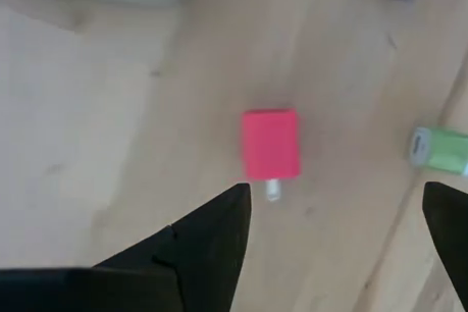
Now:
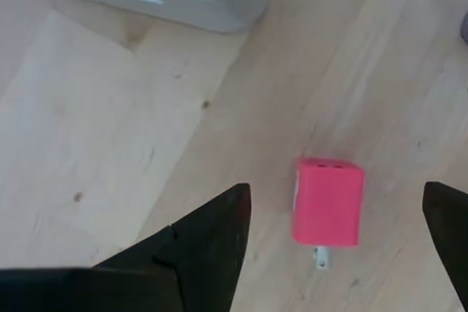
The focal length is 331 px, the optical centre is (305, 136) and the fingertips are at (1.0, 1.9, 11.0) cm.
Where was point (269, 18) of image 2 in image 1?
out of view
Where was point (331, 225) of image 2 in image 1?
[276, 162]
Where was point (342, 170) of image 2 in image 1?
[281, 116]
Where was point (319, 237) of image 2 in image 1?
[267, 172]
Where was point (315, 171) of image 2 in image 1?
[257, 120]
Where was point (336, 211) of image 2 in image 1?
[276, 148]
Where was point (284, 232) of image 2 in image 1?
[239, 173]
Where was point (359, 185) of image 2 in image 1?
[296, 126]
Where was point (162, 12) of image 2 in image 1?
out of view
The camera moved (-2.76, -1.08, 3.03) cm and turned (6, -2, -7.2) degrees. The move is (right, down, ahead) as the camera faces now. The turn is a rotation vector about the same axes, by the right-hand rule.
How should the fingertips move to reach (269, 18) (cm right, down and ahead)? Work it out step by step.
Match in image 1: out of view, so can't triangulate
Depth by eye ≈ 18.3 cm
Right of the camera = (x - centre x) × depth / focal length = (269 - 305) × 18.3 / 331 = -2.0 cm
Down from the camera = (y - centre y) × depth / focal length = (18 - 136) × 18.3 / 331 = -6.5 cm
From the fingertips = (right, down, depth) - fingertips = (-2.0, -6.5, 18.3) - (1.0, 1.9, 11.0) = (-3.0, -8.4, 7.3) cm
Between the fingers? no
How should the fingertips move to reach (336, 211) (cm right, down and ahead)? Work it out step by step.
Match in image 1: (276, 148)
Lens distortion: small
Without the rotation = (276, 148) rotated by (-6, 2, 7.2) degrees = (284, 180)
Disparity in x = 284 - 336 = -52 px
Pixels from centre = 284 - 305 = -21 px
Depth = (focal length × move right - pixels from centre × move ahead) / disparity = (331 × (-2.76) - (-21) × 3.03) / (-52) = (-913.56 - (-63.63)) / (-52) = -849.93 / (-52) = 16.3 cm
Right of the camera = (x - centre x) × depth / focal length = (336 - 305) × 16.3 / 331 = 1.5 cm
Down from the camera = (y - centre y) × depth / focal length = (211 - 136) × 16.3 / 331 = 3.7 cm
From the fingertips = (right, down, depth) - fingertips = (1.5, 3.7, 16.3) - (1.0, 1.9, 11.0) = (0.5, 1.8, 5.3) cm
Between the fingers? no
